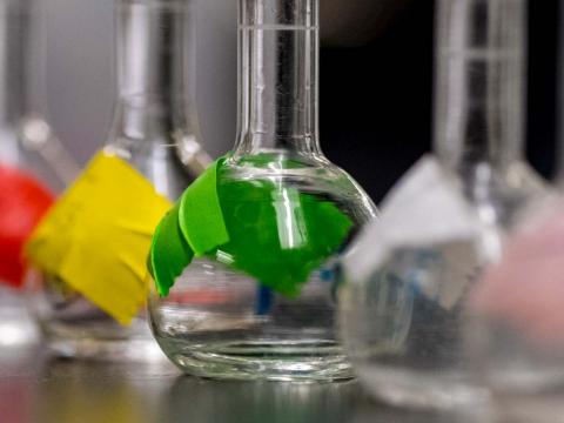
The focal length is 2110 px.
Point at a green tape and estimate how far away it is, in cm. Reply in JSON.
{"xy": [248, 232], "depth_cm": 36.3}
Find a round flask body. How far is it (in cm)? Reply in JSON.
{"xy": [429, 297], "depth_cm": 32.2}
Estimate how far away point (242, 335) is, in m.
0.363
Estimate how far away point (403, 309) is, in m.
0.324
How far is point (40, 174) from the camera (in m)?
0.463
